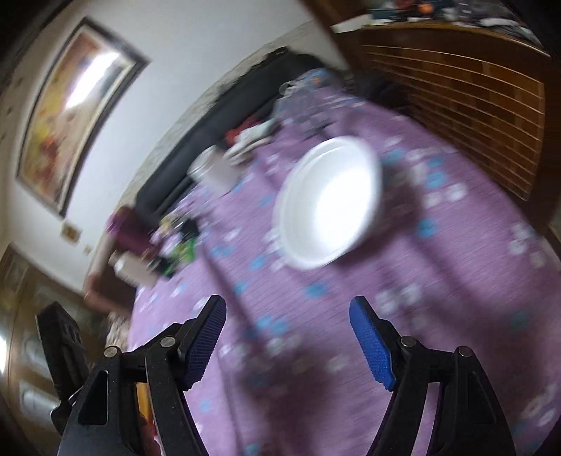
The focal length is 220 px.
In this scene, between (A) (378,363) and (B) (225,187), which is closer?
(A) (378,363)

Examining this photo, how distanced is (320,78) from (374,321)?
1.19 m

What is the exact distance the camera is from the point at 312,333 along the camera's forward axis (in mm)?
225

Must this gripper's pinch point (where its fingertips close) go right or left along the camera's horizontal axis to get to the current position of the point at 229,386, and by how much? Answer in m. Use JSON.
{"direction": "left", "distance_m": 0.081}

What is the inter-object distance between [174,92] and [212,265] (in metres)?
1.58

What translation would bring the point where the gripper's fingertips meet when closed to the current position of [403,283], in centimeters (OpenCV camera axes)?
(10.9, 0.3, 5.1)

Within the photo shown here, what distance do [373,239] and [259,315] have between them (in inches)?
6.97

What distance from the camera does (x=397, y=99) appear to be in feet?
2.69

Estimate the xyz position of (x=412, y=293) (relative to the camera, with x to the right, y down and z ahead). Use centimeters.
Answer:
(11.6, 4.8, 17.1)

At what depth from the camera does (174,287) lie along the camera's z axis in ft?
1.54

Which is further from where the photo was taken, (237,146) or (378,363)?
(237,146)

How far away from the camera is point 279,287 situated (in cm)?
28.6

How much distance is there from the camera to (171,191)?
1498mm

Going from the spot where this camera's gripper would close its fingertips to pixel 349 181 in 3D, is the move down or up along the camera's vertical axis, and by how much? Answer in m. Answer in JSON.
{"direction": "up", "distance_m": 0.111}

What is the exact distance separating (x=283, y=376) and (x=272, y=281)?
5.19 inches

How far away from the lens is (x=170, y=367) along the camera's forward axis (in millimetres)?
61

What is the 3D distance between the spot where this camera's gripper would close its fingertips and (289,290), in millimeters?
146

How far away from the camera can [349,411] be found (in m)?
0.15

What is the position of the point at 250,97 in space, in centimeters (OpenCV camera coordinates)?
(-23.9, -96.9, 120.6)

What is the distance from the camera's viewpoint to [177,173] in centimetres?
142.0

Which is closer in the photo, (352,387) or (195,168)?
(352,387)

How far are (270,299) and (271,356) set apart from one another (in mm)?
78

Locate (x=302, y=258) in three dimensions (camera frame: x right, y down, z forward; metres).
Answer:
(0.018, 0.019, 0.237)

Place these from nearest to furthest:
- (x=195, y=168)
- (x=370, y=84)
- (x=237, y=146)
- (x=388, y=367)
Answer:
1. (x=388, y=367)
2. (x=195, y=168)
3. (x=237, y=146)
4. (x=370, y=84)

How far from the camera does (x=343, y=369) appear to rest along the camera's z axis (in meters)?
0.18

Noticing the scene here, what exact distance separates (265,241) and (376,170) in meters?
0.21

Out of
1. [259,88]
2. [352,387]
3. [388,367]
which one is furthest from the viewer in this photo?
[259,88]
